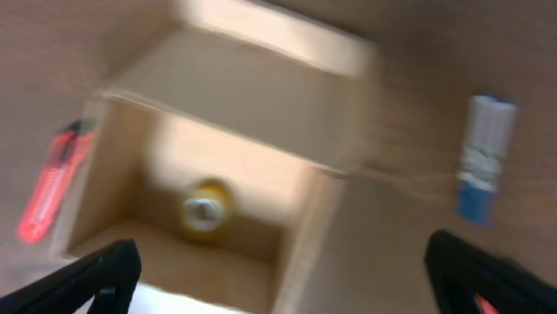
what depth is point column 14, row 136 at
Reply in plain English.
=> The z-distance from the camera to point column 14, row 136 is 0.31 m.
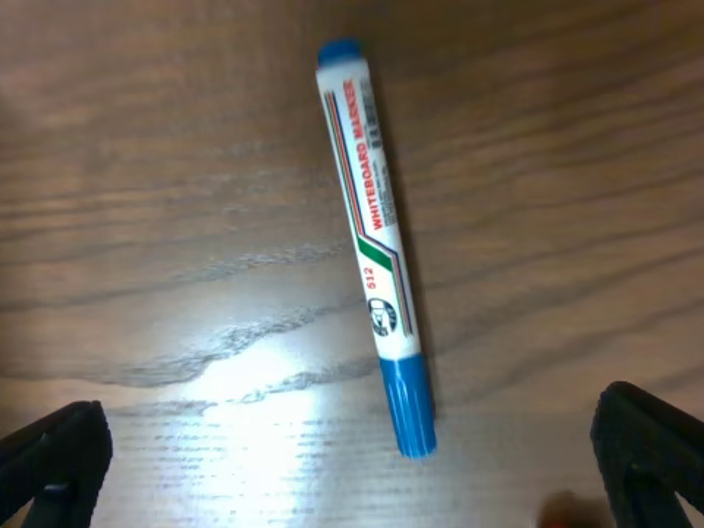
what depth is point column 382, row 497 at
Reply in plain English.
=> The z-distance from the camera to point column 382, row 497 is 0.19 m.
